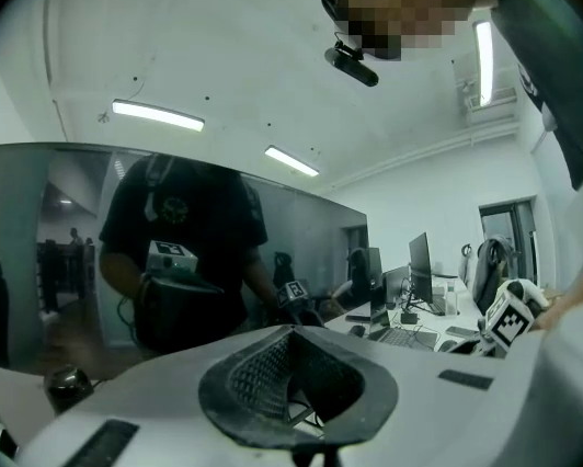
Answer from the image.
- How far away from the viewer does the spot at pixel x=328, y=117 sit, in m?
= 2.47
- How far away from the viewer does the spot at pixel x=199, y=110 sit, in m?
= 2.01
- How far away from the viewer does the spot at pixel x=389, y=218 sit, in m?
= 3.01
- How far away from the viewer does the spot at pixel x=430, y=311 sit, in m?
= 0.72
